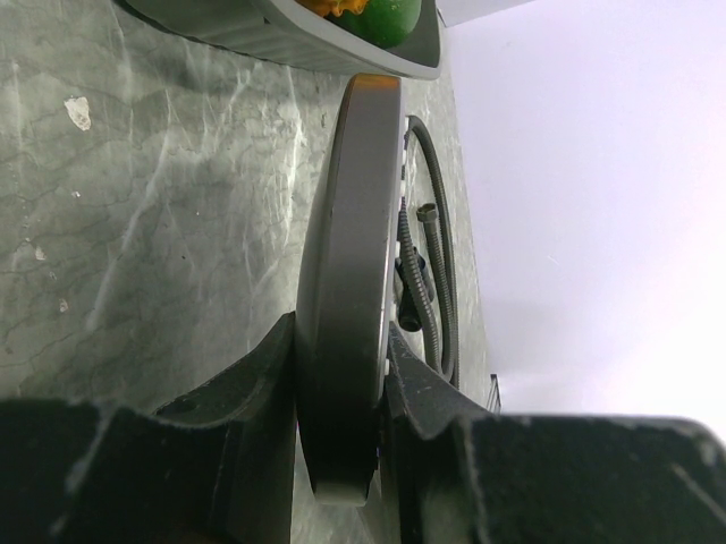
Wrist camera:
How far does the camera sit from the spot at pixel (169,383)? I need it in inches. Around 6.4 inches.
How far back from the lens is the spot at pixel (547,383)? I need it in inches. 35.9 inches from the camera.
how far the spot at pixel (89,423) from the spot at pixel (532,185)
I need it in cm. Straight line: 89.7 centimeters.
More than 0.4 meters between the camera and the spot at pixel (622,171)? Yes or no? Yes
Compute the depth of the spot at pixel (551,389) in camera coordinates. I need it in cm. It's roughly 91.1 centimeters from the lens.
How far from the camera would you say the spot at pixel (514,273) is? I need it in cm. That's 88.7 centimeters.
